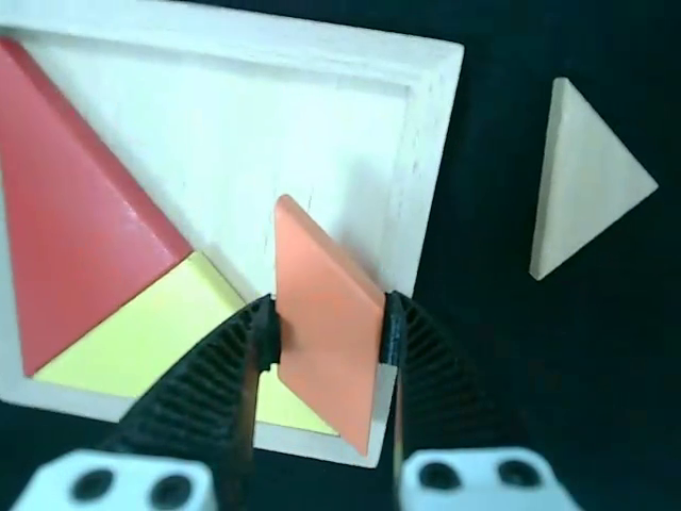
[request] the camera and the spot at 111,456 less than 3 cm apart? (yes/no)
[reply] No
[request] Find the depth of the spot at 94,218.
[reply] Approximately 12.8 cm.
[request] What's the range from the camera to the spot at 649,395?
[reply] Its depth is about 13.8 cm.
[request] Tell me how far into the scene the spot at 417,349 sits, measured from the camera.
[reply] Its depth is about 10.3 cm.
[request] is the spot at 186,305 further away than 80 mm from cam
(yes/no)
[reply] Yes
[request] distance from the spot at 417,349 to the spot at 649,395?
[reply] ~8.3 cm
